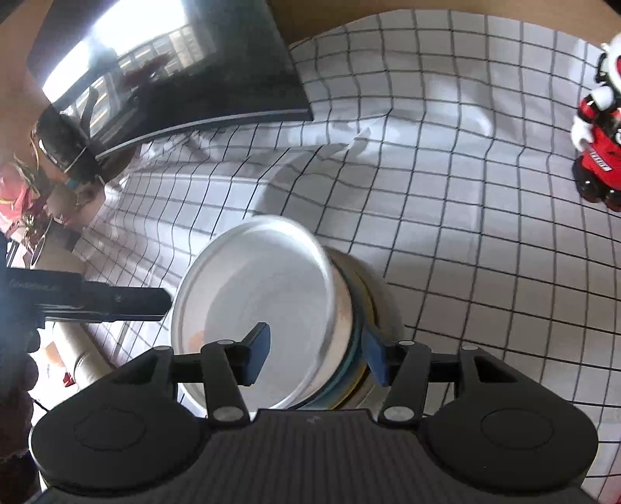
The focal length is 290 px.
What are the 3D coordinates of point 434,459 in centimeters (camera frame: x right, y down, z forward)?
(2.3, 3.8, 4.2)

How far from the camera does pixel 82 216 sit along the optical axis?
66.7 centimetres

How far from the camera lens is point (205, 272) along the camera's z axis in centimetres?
18.7

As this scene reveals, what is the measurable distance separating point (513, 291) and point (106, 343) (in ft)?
1.924

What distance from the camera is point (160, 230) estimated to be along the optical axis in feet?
1.362

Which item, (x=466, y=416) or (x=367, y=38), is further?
(x=367, y=38)

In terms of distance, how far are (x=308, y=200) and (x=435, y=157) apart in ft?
0.558

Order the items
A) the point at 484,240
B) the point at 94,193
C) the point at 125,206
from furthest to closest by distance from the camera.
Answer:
1. the point at 94,193
2. the point at 125,206
3. the point at 484,240

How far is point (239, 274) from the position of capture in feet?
0.632

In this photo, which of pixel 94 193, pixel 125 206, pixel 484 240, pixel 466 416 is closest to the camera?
pixel 466 416

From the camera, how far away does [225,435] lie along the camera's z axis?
0.160 ft

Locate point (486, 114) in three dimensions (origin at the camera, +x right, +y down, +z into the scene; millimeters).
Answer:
(205, -174, 266)

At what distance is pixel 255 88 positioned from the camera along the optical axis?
29.5 cm

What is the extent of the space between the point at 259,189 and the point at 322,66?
19.3 cm

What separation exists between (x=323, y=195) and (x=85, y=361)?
468mm

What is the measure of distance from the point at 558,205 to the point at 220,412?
0.376 meters

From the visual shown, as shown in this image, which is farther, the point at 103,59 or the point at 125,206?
the point at 125,206

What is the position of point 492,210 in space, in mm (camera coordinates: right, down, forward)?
(200, -57, 277)

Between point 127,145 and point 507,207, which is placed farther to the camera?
point 127,145

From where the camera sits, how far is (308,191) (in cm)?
34.5

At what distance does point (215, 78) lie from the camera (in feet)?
0.977

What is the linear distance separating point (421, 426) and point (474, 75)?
38.1 centimetres

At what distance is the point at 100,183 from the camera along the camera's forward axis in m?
0.693
